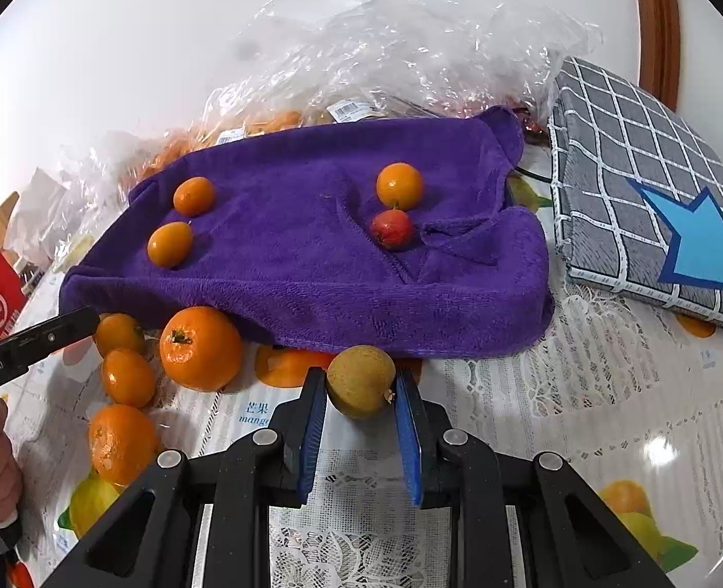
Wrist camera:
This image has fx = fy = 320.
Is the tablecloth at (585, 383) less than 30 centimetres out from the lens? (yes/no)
Yes

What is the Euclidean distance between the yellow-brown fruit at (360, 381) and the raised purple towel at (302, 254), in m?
Approximately 0.111 metres.

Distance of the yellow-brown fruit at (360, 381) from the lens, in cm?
Its depth is about 10.6 centimetres.

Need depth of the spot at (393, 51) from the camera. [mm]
Its depth is about 283 millimetres.

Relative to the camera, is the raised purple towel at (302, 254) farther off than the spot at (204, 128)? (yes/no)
No

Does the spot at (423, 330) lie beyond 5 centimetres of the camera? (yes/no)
Yes

